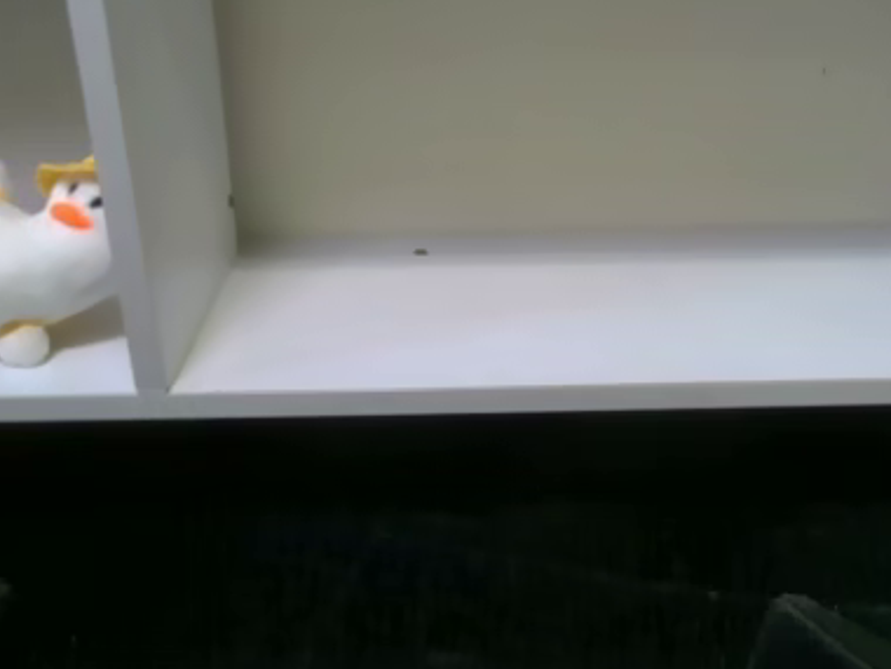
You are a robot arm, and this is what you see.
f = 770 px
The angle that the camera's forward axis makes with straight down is 62 degrees.
